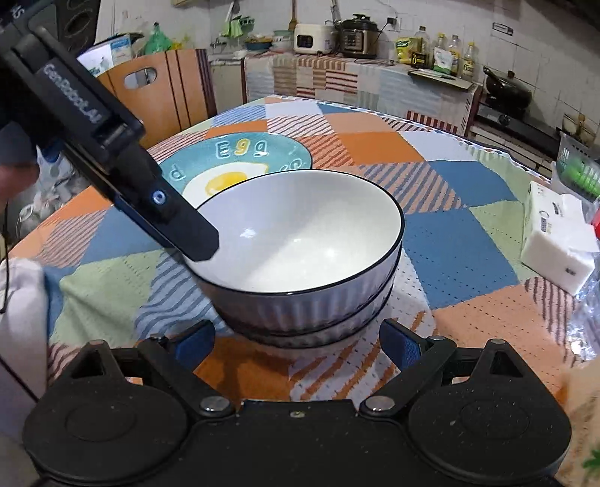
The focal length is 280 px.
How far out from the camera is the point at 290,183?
16.2 cm

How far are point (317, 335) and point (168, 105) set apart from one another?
2.539ft

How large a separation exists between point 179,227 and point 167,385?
2.86 inches

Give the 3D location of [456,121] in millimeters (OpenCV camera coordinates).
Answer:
(707, -611, 960)

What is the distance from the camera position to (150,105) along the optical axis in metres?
0.598

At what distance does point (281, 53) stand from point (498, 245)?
1.726 meters

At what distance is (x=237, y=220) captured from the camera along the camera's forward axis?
158 millimetres

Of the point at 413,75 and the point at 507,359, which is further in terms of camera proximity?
the point at 413,75

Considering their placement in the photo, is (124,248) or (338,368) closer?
(338,368)

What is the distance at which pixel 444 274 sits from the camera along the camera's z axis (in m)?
0.237

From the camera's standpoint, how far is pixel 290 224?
16.6cm

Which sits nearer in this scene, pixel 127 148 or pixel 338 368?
pixel 127 148

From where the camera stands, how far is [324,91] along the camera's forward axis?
4.172ft

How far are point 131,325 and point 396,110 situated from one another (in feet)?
4.378

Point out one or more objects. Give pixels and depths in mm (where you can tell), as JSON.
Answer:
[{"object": "white tissue pack", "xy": [554, 239]}, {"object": "teal fried-egg plate", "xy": [233, 157], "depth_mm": 357}, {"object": "wooden chair", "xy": [161, 90], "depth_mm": 598}]

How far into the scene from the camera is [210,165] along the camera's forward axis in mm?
348

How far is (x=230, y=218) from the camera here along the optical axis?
15.6cm

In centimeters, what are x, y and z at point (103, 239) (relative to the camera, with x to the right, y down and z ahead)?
(-24.3, -2.8, 29.7)
